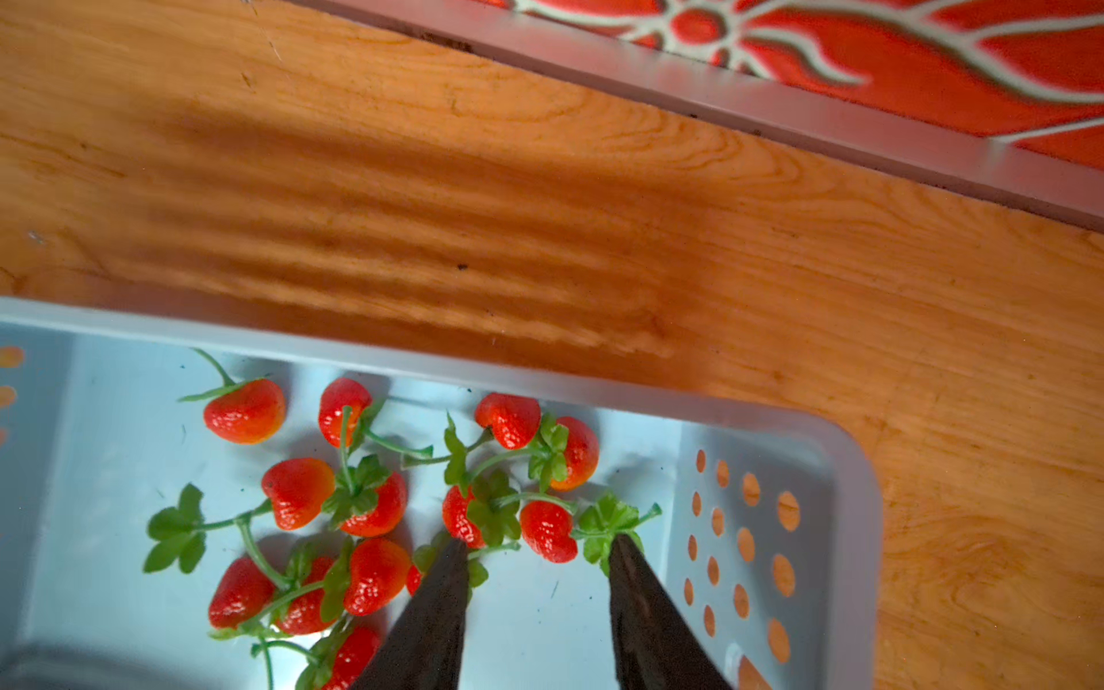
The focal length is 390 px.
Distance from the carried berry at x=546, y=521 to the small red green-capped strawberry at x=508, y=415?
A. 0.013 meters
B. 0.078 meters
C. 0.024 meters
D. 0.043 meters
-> D
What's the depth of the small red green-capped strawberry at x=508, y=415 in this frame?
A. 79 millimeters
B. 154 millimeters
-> B
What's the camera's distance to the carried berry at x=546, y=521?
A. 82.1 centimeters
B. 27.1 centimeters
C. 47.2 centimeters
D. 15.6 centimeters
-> D
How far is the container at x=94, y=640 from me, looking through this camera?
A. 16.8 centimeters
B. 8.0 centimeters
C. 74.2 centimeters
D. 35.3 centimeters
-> A
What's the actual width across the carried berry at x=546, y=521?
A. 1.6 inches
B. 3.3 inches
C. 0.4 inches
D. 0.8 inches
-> D
